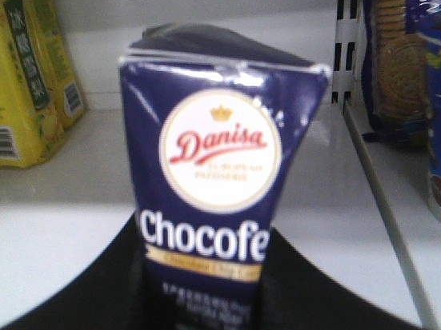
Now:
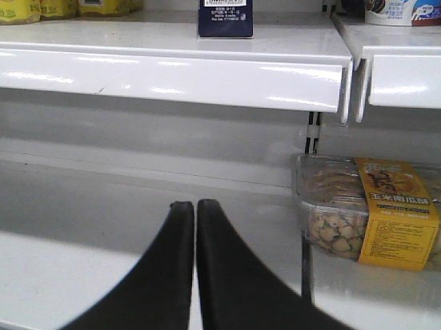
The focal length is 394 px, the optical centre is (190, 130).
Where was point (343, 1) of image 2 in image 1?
[372, 114]
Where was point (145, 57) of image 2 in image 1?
out of view
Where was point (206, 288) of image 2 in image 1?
on the gripper
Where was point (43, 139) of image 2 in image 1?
out of view
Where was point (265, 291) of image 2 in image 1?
on the gripper
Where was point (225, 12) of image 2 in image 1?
out of view
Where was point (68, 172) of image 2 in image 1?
hidden
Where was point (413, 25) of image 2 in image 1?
out of view
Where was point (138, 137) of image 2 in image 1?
hidden
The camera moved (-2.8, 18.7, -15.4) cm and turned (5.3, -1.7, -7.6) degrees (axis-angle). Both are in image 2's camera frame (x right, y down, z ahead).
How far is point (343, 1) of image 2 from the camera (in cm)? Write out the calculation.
Match in image 1: (372, 114)
Lens distortion: small
Corrected for the turn = (372, 114) rotated by (-5.3, 1.7, 7.6) degrees = (385, 176)
Disparity in y = 176 - 1 = 175 px
Pixels from centre = 176 - 130 = 46 px
Depth = (focal length · move down - pixels from centre · move ahead) / disparity = (394 · 18.7 - 46 · (-15.4)) / 175 = (7367.8 - (-708.4)) / 175 = 8076.2 / 175 = 46.1 cm
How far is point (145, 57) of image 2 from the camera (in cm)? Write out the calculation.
Match in image 1: out of view, so can't triangulate
Depth ≈ 26.1 cm
